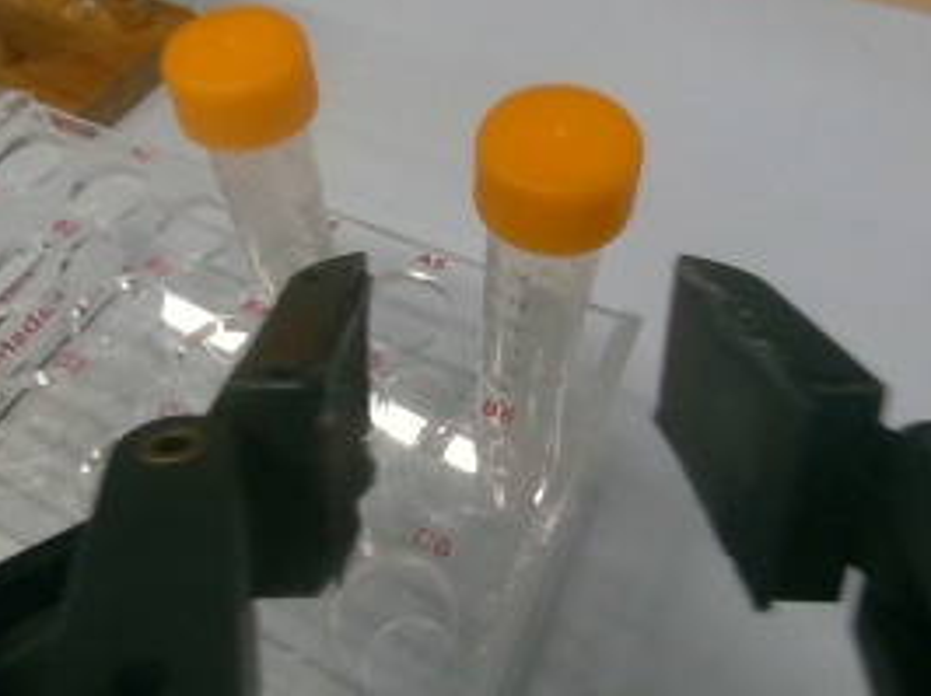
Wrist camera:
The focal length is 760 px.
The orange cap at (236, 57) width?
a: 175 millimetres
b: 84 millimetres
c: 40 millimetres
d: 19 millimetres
d
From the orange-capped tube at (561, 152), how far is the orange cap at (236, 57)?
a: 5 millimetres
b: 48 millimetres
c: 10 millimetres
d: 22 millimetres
b
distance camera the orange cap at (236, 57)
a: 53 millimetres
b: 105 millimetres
b
